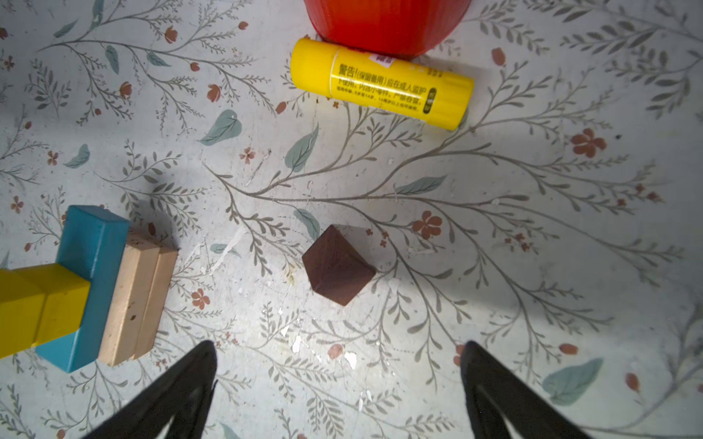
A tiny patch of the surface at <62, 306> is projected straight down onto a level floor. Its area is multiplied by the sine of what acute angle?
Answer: about 2°
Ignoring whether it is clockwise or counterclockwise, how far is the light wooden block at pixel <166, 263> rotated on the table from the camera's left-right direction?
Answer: about 73°
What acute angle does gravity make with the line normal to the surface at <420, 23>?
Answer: about 89°
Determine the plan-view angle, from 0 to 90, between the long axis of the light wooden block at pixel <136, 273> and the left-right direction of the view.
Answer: about 79°
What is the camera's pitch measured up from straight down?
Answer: about 9°
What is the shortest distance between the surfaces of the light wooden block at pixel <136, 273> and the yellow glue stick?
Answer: about 5 inches
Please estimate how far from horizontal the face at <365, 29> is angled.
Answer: about 89°
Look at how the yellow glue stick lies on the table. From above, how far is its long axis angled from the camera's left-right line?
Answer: about 18°
